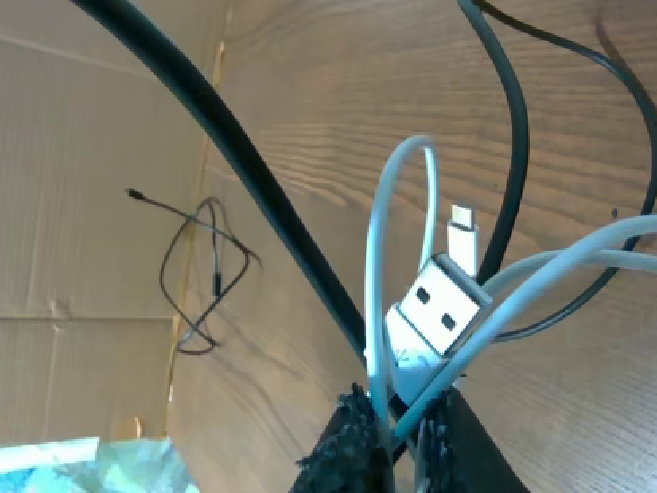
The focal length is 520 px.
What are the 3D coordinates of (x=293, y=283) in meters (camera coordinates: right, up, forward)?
(-0.036, -0.041, 0.573)

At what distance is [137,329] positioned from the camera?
2.898 ft

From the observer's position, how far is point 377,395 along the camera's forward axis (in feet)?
0.311

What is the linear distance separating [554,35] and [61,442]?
0.907 m

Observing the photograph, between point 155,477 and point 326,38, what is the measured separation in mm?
804

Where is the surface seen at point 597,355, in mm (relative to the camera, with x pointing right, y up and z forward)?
(146, -59, 265)

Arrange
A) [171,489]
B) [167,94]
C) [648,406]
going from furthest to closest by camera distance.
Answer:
[171,489] > [167,94] > [648,406]

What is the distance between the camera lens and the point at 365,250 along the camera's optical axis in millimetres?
462

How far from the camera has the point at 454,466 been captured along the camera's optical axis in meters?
0.066

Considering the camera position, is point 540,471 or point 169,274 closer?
point 540,471

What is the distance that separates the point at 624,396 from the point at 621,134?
14.0cm

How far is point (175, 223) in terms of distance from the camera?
2.885ft

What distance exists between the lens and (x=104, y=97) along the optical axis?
801 millimetres

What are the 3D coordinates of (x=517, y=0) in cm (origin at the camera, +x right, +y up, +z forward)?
(12.8, 16.6, 33.6)

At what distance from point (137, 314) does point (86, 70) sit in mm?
378

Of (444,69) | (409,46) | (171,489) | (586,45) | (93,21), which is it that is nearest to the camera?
(586,45)

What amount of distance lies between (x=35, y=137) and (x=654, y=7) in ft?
2.554

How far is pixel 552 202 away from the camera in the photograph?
29.8 centimetres

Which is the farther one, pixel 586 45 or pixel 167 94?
pixel 167 94

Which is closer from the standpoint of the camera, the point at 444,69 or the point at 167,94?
the point at 444,69

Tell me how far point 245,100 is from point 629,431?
644 millimetres

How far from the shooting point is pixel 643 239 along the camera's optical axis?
0.249 meters

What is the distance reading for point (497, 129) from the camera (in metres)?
0.342
